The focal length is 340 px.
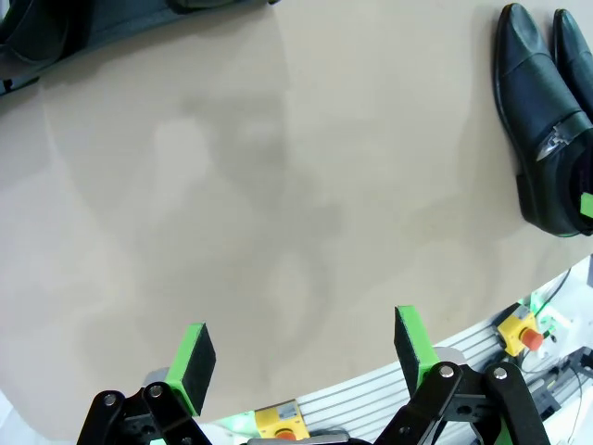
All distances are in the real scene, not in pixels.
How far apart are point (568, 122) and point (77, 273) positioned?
511 millimetres

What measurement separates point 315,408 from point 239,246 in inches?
15.75

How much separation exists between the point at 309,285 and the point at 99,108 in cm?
25.4

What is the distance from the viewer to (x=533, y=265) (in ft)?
1.275

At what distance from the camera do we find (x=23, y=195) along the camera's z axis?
0.243m

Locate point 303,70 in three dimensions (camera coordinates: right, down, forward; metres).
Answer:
(0.004, -0.136, 0.270)

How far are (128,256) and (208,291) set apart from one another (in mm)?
82

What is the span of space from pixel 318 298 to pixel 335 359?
0.270 ft

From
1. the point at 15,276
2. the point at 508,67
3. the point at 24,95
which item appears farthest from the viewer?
the point at 508,67

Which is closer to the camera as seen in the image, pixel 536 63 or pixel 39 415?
pixel 536 63

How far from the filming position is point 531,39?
0.263 meters

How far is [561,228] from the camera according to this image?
299 mm

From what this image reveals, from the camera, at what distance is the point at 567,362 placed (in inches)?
27.03

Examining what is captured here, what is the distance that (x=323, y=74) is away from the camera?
27.4cm

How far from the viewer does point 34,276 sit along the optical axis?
0.264 meters

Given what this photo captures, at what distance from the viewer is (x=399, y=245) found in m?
0.332

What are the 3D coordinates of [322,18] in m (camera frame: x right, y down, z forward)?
(0.022, -0.187, 0.260)

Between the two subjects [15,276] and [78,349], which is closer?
[15,276]

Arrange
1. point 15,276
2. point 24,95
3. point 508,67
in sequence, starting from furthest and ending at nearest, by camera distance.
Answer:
1. point 508,67
2. point 15,276
3. point 24,95

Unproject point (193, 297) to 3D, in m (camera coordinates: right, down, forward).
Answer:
(-0.099, 0.065, 0.303)

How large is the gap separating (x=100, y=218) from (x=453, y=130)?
0.352 metres

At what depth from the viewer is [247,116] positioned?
0.272 metres

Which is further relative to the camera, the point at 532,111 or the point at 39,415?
the point at 39,415
